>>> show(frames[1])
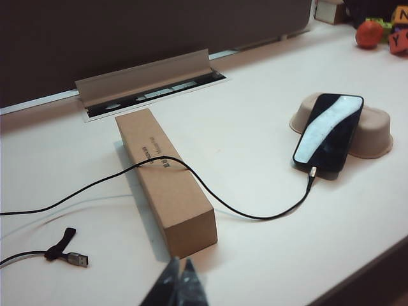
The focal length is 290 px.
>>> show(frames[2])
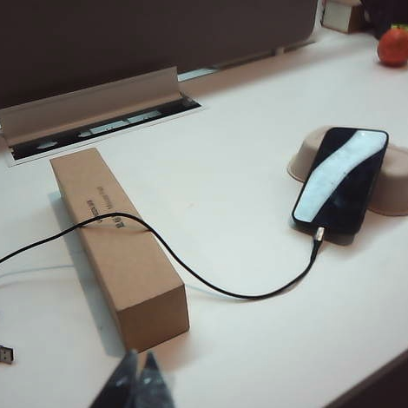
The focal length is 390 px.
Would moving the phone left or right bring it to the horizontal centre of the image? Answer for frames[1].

left

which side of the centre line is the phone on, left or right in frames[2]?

right

